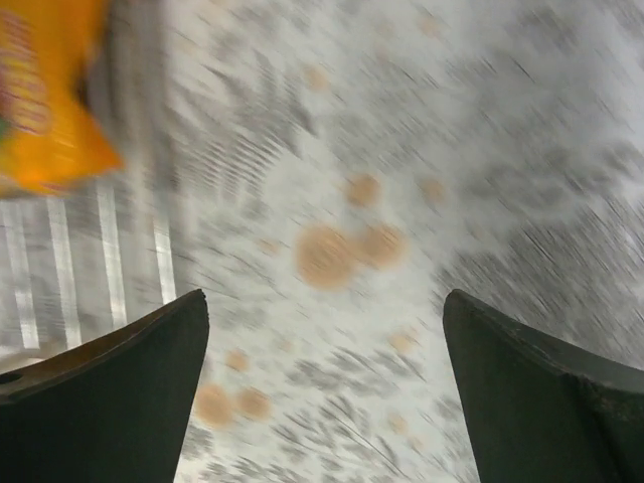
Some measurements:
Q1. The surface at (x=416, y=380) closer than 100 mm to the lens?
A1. no

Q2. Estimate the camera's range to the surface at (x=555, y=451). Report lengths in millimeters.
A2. around 75 mm

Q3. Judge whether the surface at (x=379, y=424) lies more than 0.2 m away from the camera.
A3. yes

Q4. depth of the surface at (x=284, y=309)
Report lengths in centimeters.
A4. around 32.6 cm

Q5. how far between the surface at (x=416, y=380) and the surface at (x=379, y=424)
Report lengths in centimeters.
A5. around 4.5 cm

